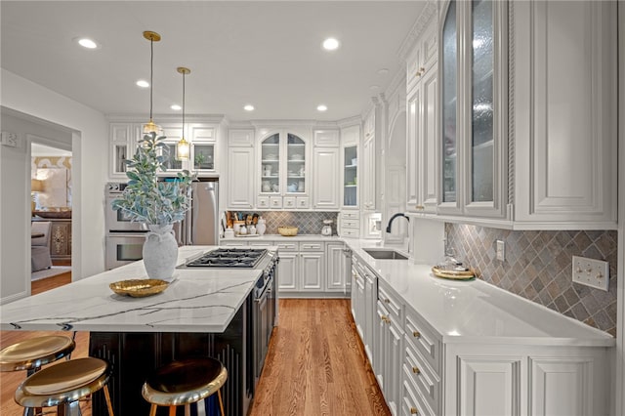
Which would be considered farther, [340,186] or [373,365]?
[340,186]

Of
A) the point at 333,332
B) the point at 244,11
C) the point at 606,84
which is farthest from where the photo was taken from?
the point at 333,332

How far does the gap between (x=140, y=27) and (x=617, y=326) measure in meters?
3.30

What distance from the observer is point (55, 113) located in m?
4.04

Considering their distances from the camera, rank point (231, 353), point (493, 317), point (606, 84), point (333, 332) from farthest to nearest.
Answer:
point (333, 332) > point (231, 353) > point (493, 317) > point (606, 84)

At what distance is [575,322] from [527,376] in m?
0.35

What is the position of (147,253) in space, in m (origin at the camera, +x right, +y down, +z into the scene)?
(-0.96, 0.26, 1.95)

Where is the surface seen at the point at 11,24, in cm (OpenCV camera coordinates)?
(-231, -140, 257)

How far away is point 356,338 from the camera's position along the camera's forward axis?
348 centimetres

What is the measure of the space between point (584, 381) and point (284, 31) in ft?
8.93

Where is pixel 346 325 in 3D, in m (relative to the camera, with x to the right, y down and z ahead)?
(0.39, 1.35, 3.85)

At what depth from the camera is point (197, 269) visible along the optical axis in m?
2.47

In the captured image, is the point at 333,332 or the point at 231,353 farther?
the point at 333,332

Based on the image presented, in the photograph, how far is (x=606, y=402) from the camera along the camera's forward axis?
1.20 m

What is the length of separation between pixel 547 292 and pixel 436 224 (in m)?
1.21

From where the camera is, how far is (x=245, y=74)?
11.3 feet

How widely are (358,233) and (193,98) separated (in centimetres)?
292

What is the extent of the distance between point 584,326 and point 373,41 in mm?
2389

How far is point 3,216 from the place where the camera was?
4.52 meters

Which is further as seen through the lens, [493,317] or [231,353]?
[231,353]

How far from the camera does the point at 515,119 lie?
1.24 metres

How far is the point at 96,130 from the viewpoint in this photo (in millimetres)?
4805

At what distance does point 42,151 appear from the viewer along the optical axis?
8.31 m
